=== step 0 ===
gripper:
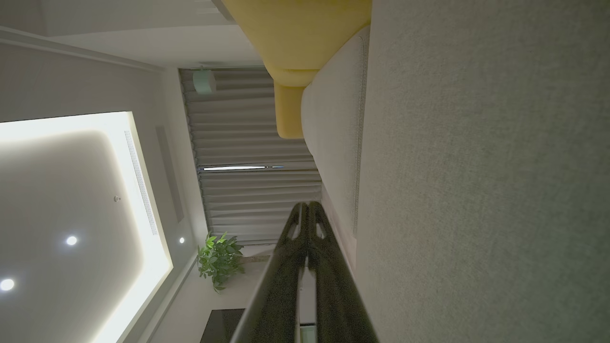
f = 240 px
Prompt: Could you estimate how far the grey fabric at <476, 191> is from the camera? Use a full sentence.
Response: Seen from the camera, the grey fabric at <476, 191> lies at a depth of 14 cm.

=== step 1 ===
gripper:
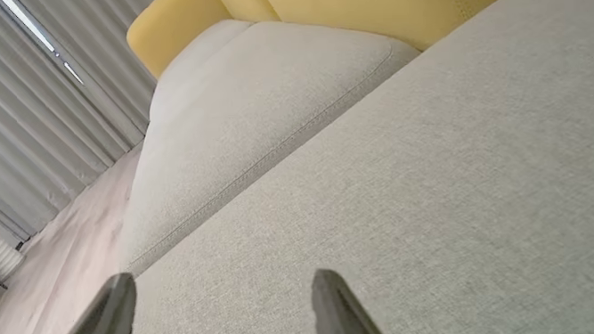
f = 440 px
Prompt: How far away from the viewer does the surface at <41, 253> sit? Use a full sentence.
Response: Relative to the camera, the surface at <41, 253> sits at a depth of 284 cm.

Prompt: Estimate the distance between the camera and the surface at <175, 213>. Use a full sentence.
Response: The camera sees the surface at <175, 213> at a depth of 64 cm.

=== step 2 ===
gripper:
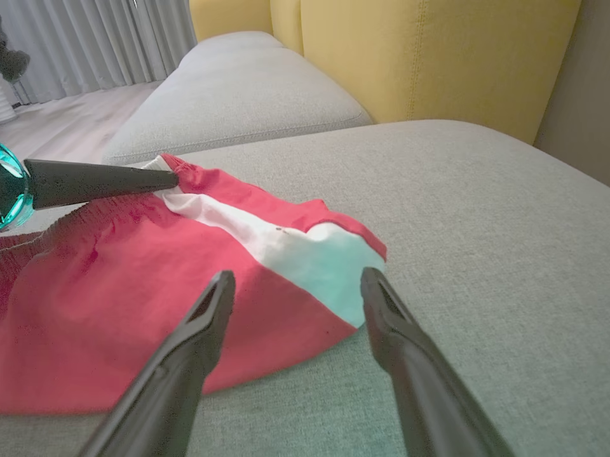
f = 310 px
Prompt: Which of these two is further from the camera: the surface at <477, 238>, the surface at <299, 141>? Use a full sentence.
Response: Given the surface at <477, 238> and the surface at <299, 141>, the farther one from the lens is the surface at <299, 141>.

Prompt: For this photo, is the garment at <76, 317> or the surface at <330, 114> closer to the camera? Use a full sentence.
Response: When the garment at <76, 317> and the surface at <330, 114> are compared by distance to the camera, the closer is the garment at <76, 317>.

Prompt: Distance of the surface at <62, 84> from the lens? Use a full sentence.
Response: The z-distance from the camera to the surface at <62, 84> is 312 cm.

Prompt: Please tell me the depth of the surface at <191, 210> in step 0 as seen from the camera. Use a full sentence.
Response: The camera is separated from the surface at <191, 210> in step 0 by 400 cm.

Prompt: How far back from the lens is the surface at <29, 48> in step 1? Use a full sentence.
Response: The distance between the lens and the surface at <29, 48> in step 1 is 329 cm.

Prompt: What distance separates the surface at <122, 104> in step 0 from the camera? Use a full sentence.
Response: In camera coordinates, the surface at <122, 104> in step 0 has a depth of 259 cm.

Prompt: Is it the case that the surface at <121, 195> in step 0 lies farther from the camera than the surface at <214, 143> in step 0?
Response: nope

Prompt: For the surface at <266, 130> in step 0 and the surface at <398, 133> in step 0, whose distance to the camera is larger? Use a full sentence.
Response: From the camera's viewpoint, the farther of the surface at <266, 130> in step 0 and the surface at <398, 133> in step 0 is the surface at <266, 130> in step 0.

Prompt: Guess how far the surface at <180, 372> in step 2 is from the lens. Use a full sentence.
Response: The scene depth at the surface at <180, 372> in step 2 is 7 cm.

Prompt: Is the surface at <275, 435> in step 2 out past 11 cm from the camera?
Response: yep

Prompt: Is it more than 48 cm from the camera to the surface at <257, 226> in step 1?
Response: nope

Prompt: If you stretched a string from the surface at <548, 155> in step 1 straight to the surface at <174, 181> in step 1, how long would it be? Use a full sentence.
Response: Taking depth into account, the surface at <548, 155> in step 1 and the surface at <174, 181> in step 1 are 56 cm apart.

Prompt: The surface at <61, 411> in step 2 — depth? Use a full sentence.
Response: The camera's distance to the surface at <61, 411> in step 2 comes out to 14 cm.

